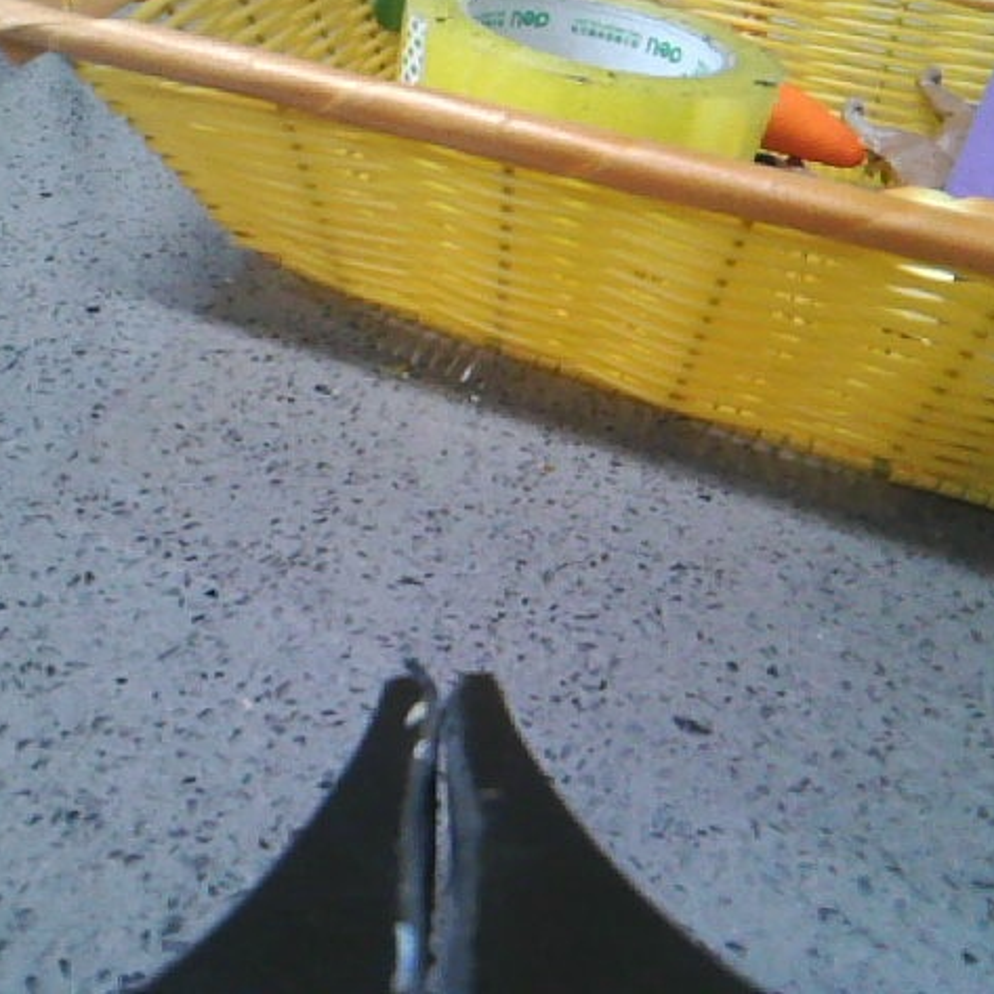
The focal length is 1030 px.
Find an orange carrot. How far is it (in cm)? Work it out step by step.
Position in the image: (805, 131)
Endpoints: (809, 161), (827, 107)
Size in the image = sqrt((827 - 809)^2 + (161 - 107)^2) = 57 px
Real size: about 1.8 cm
Distance = focal length * real size / size in the image = 1030 * 1.8 / 57 = 32.5 cm
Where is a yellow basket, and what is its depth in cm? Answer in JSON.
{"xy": [908, 333], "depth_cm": 19.2}
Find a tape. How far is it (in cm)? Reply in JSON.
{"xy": [610, 74], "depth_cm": 26.5}
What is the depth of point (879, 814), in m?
0.166
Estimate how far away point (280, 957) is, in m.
0.065
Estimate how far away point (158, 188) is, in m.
0.302
